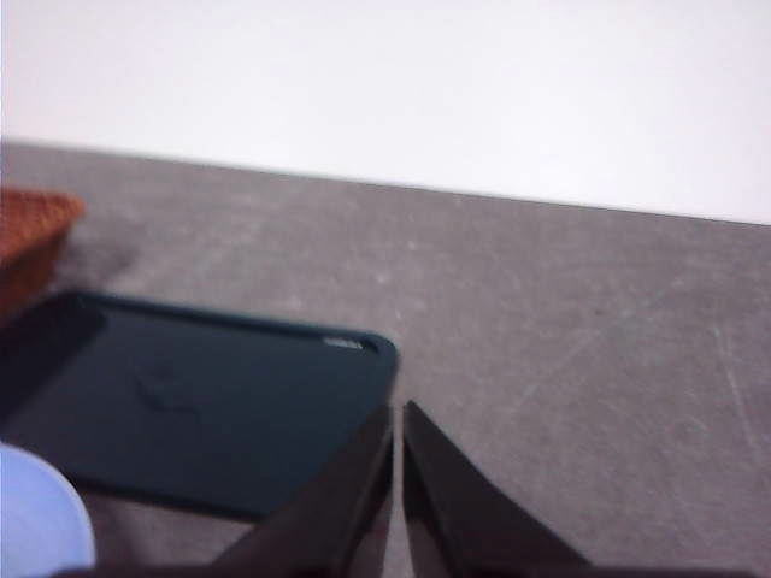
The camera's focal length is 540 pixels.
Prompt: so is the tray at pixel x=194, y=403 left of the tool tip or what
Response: Yes.

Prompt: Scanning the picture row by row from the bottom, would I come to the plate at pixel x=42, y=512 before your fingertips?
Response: Yes.

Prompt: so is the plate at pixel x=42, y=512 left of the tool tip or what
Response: Yes.

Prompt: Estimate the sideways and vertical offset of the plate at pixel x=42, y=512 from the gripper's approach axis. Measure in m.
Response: Left 0.158 meters; down 0.110 meters.

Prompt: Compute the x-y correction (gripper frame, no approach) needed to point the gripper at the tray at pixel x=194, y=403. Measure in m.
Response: Left 0.120 meters; down 0.110 meters.

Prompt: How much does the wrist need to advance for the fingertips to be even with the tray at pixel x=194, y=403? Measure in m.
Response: 0.173 meters.

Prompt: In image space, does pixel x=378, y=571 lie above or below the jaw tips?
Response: Below.

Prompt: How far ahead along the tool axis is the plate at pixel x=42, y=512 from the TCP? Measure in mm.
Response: 86 millimeters.

